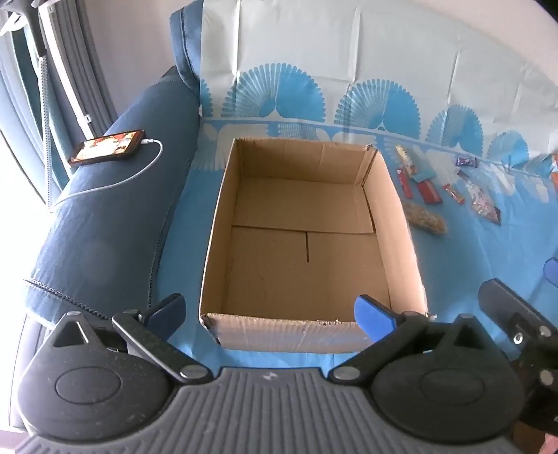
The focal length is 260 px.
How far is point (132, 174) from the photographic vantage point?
1.229 feet

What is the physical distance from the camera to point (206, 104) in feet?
2.03

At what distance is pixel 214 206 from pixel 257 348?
303mm

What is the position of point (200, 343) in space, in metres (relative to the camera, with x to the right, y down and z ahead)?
(-0.113, 0.171, 0.369)

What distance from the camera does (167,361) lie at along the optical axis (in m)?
0.06

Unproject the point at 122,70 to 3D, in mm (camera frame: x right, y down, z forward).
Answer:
(-579, -626, 729)

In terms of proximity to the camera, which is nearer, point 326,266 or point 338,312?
point 338,312

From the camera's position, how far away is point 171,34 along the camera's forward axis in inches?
19.78

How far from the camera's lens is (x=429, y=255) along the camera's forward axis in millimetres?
472

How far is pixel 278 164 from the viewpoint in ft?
1.69

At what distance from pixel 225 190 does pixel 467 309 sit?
1.698 feet

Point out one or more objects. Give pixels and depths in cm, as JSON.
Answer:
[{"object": "phone", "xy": [106, 146], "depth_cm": 39.4}, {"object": "open cardboard box", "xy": [300, 244], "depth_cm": 45.4}, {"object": "dark blue armrest", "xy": [115, 216], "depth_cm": 34.3}]

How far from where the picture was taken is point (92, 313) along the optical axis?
0.26 metres

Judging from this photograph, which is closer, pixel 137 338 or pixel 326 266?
pixel 137 338

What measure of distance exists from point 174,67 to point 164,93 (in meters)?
0.24

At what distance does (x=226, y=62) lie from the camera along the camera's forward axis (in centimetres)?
56.4

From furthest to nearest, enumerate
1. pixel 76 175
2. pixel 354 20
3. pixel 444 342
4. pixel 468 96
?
pixel 468 96, pixel 354 20, pixel 76 175, pixel 444 342

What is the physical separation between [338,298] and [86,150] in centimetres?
53.6
